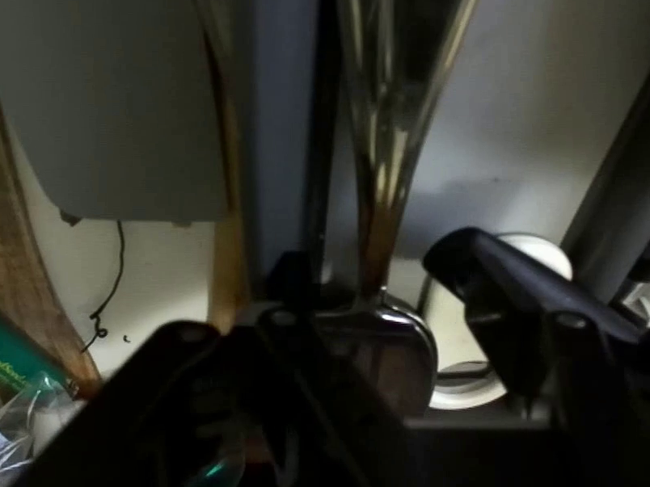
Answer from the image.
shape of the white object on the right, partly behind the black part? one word Cylinder
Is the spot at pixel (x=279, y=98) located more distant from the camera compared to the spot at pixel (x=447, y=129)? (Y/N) N
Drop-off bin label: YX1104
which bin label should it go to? YX1104
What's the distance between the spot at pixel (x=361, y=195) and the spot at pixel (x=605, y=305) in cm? 9.7 centimetres
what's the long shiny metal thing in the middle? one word Utensil
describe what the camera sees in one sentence A dim close-up of several items on a white surface, including wooden pieces, a shiny metal item, a white object and a green item at the left edge, with black gripper parts in front.
